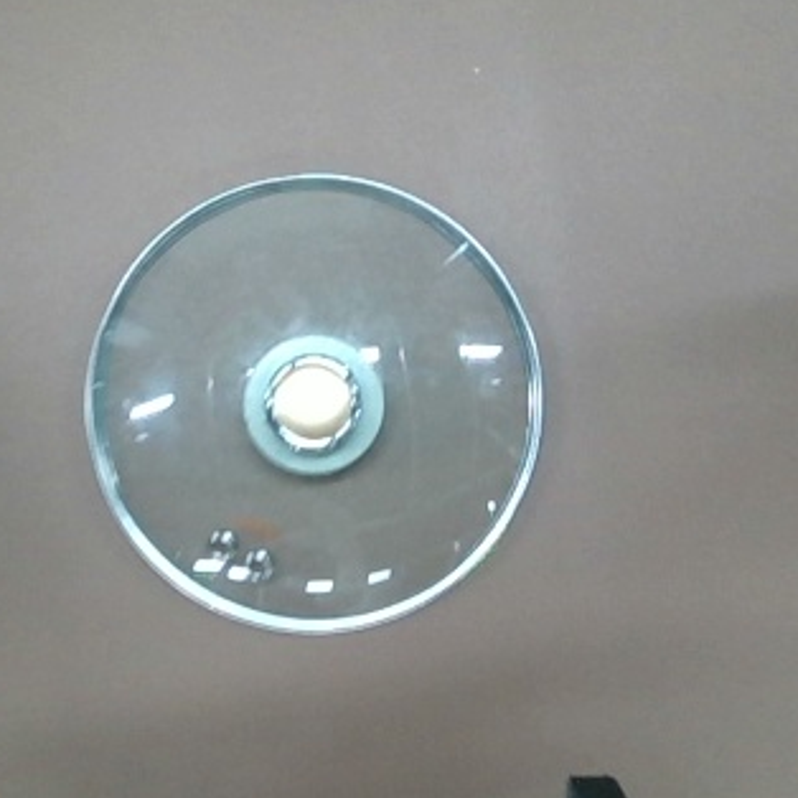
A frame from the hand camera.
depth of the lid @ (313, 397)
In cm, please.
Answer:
47.5 cm
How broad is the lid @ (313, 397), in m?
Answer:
0.240 m
